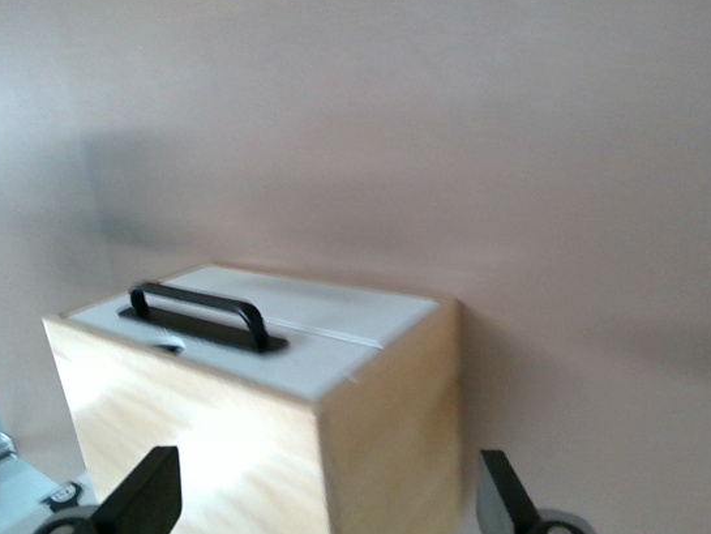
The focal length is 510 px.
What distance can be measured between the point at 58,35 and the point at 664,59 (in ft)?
2.446

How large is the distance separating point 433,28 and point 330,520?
1.214 feet

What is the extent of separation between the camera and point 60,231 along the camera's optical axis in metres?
0.872

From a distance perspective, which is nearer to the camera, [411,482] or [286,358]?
[286,358]

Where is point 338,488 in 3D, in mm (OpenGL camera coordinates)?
(-11, -145, -326)

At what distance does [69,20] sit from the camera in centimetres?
68.1

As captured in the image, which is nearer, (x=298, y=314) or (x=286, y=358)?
(x=286, y=358)

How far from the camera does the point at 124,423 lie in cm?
45.3

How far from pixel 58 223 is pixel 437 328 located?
2.407 feet

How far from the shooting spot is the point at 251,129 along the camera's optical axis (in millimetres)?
546

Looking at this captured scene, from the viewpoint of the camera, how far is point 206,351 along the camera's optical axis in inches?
15.34

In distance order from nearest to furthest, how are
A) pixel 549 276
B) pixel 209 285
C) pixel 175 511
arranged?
pixel 175 511 < pixel 549 276 < pixel 209 285

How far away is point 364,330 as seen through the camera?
408 mm

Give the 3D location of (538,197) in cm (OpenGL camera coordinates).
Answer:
(14.3, 5.4, -39.2)

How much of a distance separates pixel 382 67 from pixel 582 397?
328 mm

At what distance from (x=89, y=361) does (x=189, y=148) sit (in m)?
0.279

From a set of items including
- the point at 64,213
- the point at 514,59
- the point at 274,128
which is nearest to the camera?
the point at 514,59

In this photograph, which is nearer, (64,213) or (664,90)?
(664,90)

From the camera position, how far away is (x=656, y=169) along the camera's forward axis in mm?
339

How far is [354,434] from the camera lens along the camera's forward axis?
1.104ft

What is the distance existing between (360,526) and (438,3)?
39.7 centimetres

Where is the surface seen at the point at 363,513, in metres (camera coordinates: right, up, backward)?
(0.006, -0.176, -0.356)

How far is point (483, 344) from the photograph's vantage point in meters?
0.457
